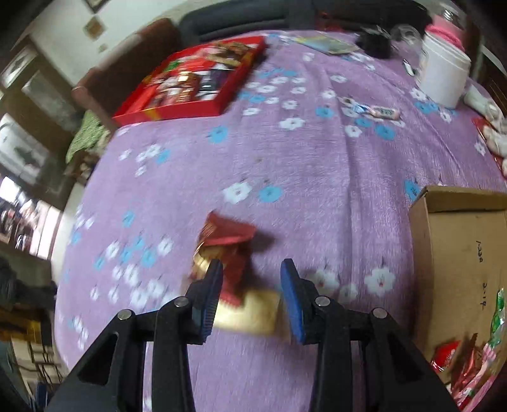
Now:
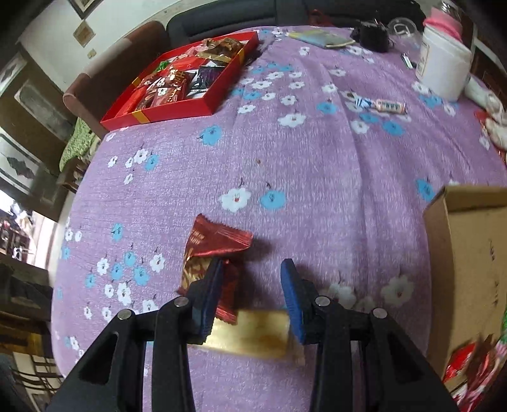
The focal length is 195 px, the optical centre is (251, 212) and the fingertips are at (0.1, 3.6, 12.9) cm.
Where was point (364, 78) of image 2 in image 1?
[363, 84]
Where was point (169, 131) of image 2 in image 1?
[179, 129]
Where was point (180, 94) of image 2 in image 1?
[190, 95]
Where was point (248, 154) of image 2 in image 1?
[251, 153]
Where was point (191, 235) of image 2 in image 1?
[203, 228]
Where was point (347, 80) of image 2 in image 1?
[346, 86]
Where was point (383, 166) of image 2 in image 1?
[372, 167]
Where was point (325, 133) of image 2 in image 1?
[321, 135]
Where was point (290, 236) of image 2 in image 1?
[283, 226]
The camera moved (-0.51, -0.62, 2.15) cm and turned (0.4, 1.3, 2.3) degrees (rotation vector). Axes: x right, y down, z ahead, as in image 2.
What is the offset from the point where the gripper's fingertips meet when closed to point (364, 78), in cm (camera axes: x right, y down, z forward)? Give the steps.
Match in image 1: (363, 84)
Lens distortion: too large to triangulate
Estimated depth ≈ 18.1 cm
Right of the camera ≈ 15.0 cm
Down from the camera ≈ -18.0 cm
From the fingertips = (right, down, depth) - fingertips = (15.0, -18.0, 18.1) - (0.1, 3.6, 12.9) = (14.9, -21.6, 5.2) cm
Between the fingers? no
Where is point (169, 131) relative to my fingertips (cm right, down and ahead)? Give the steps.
Match in image 1: (179, 129)
Lens distortion: too large to triangulate
Estimated depth ≈ 22.8 cm
Right of the camera ≈ -11.1 cm
Down from the camera ≈ -10.9 cm
From the fingertips = (right, down, depth) - fingertips = (-11.1, -10.9, 22.8) - (0.1, 3.6, 12.9) = (-11.2, -14.5, 9.9) cm
Between the fingers? no
